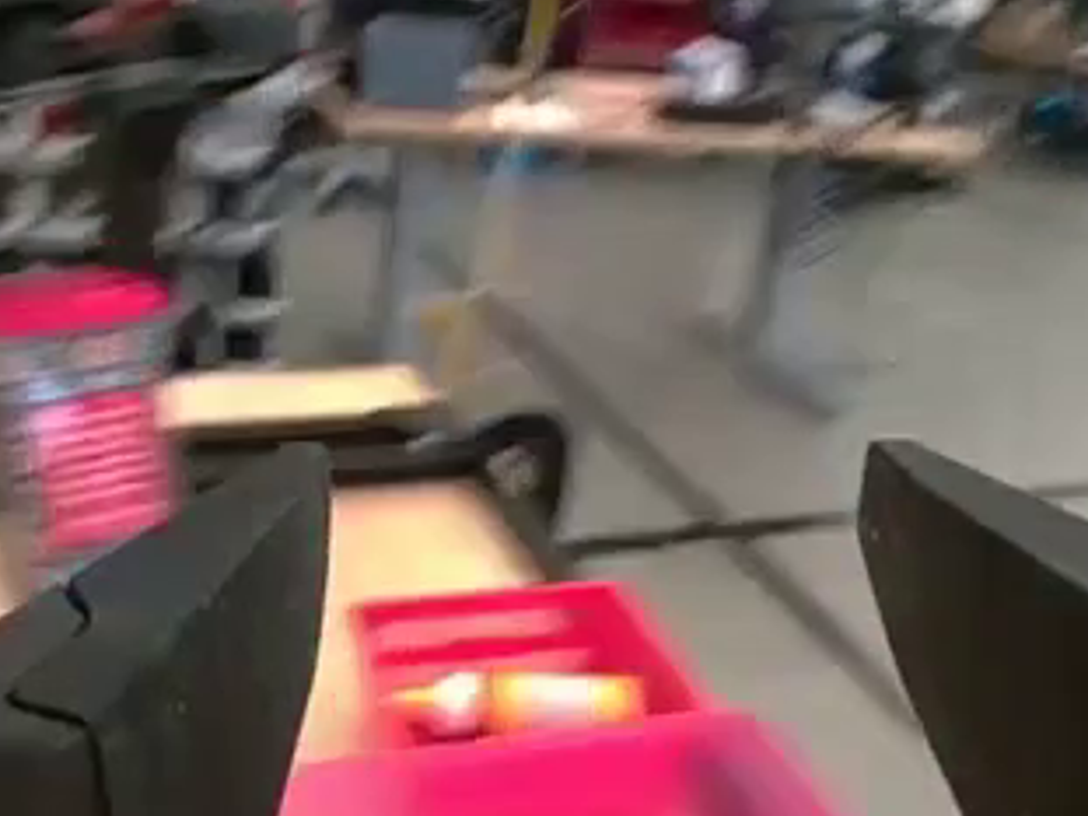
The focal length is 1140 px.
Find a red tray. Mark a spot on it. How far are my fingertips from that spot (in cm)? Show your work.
Where the fingertips would meet: pixel (591, 485), depth ≈ 10.9 cm
Red tray: pixel (571, 625), depth ≈ 59.8 cm
Forward = object depth - fingertip depth = 59.8 - 10.9 = 48.9 cm
Right of the fingertips ≈ 3.7 cm
Down from the fingertips ≈ 15.7 cm
Total distance = √(forward² + right² + down²) = √(48.9² + 3.7² + 15.7²) = 51.5 cm
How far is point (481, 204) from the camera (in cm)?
448.5
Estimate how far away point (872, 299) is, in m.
3.92
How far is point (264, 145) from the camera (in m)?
2.25
